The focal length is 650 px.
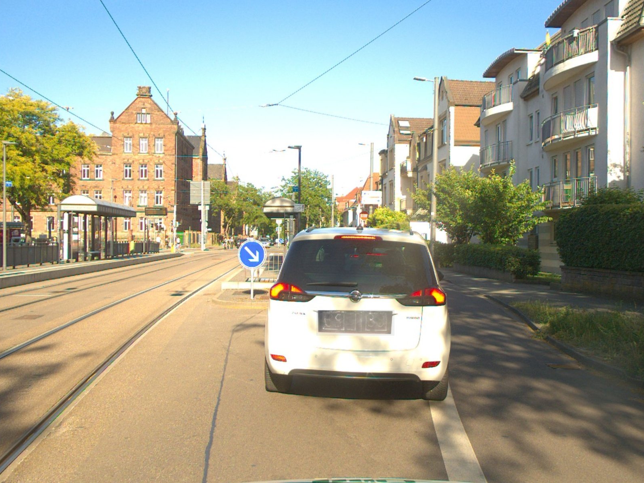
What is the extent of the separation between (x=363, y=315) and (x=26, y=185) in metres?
51.3

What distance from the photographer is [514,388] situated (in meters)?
7.04

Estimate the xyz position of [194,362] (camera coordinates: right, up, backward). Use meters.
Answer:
(-1.58, -1.43, -8.06)

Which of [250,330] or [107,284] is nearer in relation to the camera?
[250,330]

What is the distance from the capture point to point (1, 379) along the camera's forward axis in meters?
7.19

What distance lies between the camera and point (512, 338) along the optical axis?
10.7 meters

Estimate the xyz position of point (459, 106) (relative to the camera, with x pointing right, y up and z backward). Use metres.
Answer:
(10.59, 9.87, -49.70)

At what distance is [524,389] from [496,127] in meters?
33.1

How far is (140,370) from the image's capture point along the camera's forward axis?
7614mm

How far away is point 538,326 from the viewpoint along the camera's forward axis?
39.5 feet

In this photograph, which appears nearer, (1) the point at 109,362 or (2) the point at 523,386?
(2) the point at 523,386

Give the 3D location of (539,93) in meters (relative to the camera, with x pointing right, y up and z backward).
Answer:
(11.07, 7.16, -32.96)

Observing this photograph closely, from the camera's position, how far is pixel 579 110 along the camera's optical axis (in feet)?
89.8

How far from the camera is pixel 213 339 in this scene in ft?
32.6

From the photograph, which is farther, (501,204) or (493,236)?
(493,236)

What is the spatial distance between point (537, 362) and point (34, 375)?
632cm

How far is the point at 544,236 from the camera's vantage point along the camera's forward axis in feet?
102

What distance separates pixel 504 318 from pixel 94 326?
8060mm

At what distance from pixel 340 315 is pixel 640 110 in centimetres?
2195

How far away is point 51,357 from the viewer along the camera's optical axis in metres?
8.53

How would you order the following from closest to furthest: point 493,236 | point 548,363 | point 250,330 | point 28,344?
point 548,363, point 28,344, point 250,330, point 493,236

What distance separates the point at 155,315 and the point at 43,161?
47.2m

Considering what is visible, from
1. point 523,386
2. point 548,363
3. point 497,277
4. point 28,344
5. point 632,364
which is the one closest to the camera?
point 523,386
